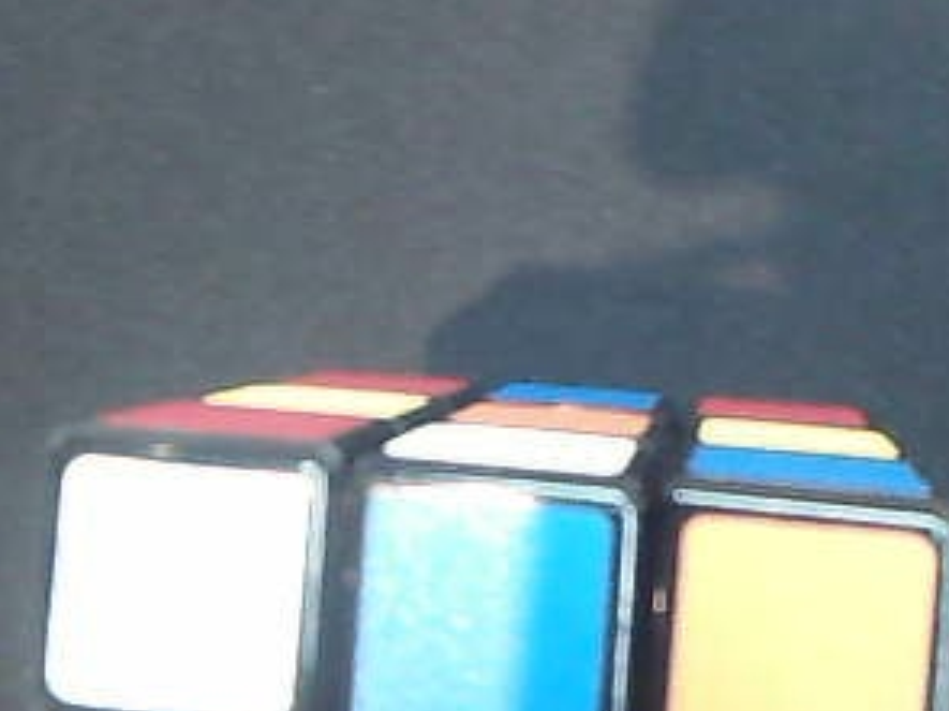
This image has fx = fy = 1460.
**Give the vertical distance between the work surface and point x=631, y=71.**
Approximately 0 mm

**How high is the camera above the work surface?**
Approximately 173 mm

